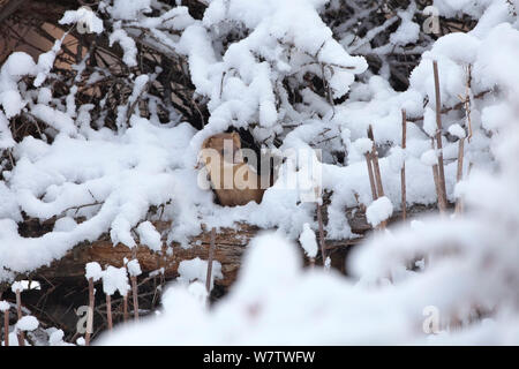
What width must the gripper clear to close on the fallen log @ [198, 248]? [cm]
Approximately 7.3 centimetres
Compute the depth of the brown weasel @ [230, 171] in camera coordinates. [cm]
Approximately 119.5 centimetres
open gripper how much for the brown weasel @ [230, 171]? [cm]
Approximately 5.7 centimetres
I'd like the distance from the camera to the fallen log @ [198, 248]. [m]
Approximately 1.206 metres
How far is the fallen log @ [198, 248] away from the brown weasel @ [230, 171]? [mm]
Approximately 122 millimetres
